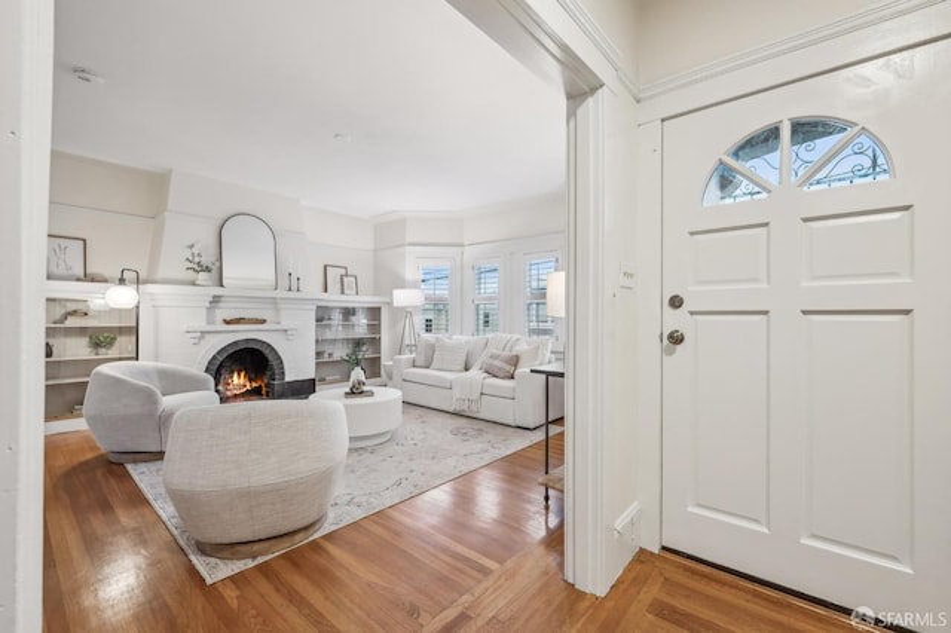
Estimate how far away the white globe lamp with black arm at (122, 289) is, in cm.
375.7
